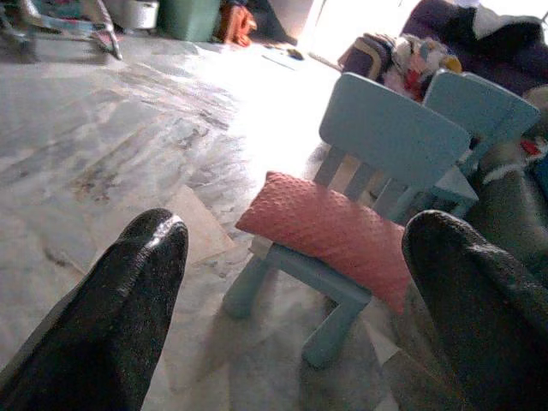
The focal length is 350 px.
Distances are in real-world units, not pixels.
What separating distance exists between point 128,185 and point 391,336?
1079mm

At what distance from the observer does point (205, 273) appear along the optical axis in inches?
43.89

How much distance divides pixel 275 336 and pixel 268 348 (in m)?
0.042

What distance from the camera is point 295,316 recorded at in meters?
1.108

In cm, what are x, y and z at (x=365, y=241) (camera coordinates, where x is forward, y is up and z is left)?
(86.8, -9.0, -21.2)

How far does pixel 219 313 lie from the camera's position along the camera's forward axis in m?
1.025

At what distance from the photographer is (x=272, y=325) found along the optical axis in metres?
1.053

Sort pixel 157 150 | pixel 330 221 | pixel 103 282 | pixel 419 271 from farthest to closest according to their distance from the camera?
pixel 157 150 > pixel 330 221 > pixel 419 271 > pixel 103 282

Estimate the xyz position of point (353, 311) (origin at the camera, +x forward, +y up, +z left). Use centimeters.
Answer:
(85.3, -25.9, -17.9)

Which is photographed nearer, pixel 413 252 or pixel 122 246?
pixel 122 246

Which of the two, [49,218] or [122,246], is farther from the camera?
[49,218]

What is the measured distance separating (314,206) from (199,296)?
0.450m

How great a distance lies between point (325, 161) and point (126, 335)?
982mm

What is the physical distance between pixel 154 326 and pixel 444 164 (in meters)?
0.966

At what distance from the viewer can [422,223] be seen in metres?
0.104

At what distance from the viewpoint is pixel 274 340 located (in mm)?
1018

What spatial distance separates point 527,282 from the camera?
6.5cm

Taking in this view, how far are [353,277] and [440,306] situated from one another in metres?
0.777

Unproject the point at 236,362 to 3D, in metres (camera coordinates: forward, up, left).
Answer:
(0.935, -0.422, 0.114)

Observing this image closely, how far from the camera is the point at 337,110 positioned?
3.116ft

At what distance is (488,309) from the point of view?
0.071m

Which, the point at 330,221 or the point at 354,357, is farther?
the point at 354,357

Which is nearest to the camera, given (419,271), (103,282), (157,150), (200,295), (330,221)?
(103,282)
